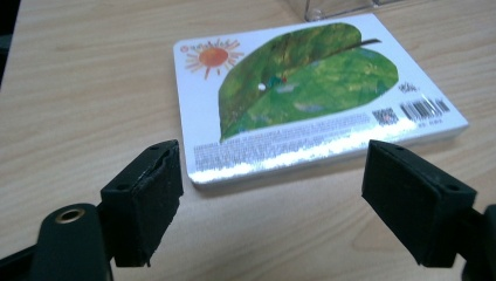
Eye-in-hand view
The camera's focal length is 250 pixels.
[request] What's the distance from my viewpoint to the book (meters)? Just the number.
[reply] 0.180
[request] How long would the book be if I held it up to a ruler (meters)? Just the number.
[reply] 0.182
